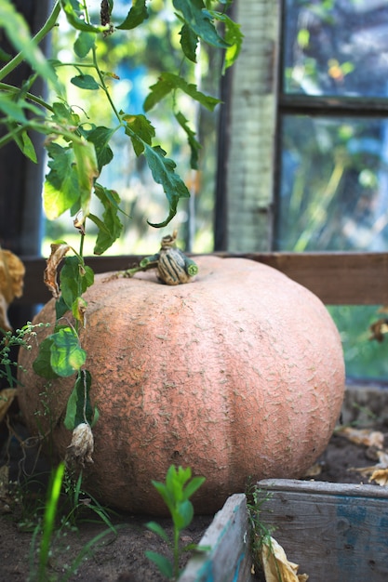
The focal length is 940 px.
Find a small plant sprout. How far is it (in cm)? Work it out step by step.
Location: (179, 516)
Opposite edges: (167, 577), (181, 468)
Span in the image = sqrt((181 - 167)**2 + (577 - 468)**2) = 110 px
Actual span ~ 11.8 cm
Distance = focal length * actual span / span in the image = 940 * 11.8 / 110 = 100.8 cm
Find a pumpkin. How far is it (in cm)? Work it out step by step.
Location: (197, 381)
Opposite edges: (24, 415), (342, 356)
Span in the image = sqrt((342 - 24)**2 + (415 - 356)**2) = 323 px
Actual span ~ 44.9 cm
Distance = focal length * actual span / span in the image = 940 * 44.9 / 323 = 130.7 cm
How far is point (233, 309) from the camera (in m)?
1.335
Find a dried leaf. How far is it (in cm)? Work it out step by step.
Location: (54, 266)
Opposite edges: (53, 297), (59, 244)
Span in the image = sqrt((59 - 53)**2 + (297 - 244)**2) = 53 px
Actual span ~ 7.1 cm
Distance = focal length * actual span / span in the image = 940 * 7.1 / 53 = 125.9 cm
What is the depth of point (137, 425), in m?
1.251
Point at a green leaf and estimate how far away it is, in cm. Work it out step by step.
Location: (166, 179)
Opposite edges: (155, 146), (174, 216)
Span in the image = sqrt((174 - 155)**2 + (216 - 146)**2) = 73 px
Actual span ~ 9.2 cm
Distance = focal length * actual span / span in the image = 940 * 9.2 / 73 = 118.5 cm
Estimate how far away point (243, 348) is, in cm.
129.7
